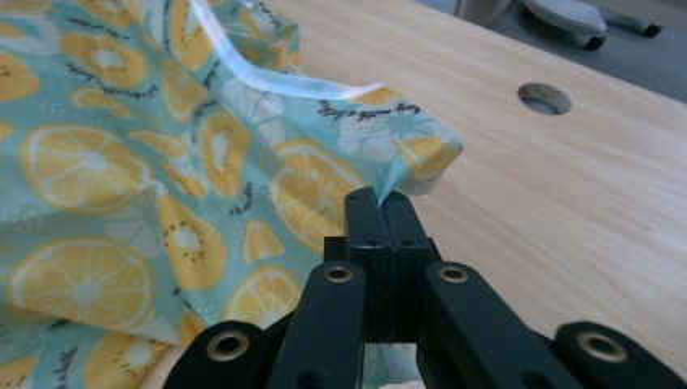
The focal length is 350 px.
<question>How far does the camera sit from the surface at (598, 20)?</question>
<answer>The distance between the lens and the surface at (598, 20) is 1458 millimetres.</answer>
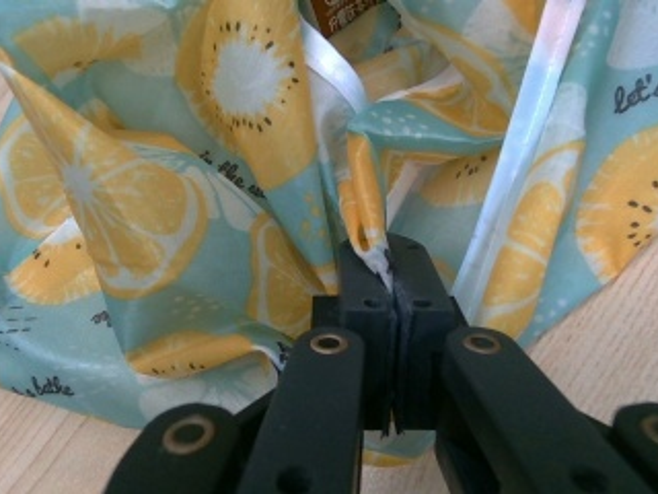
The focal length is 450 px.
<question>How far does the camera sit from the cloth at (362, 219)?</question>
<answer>The distance between the lens and the cloth at (362, 219) is 93 millimetres.</answer>
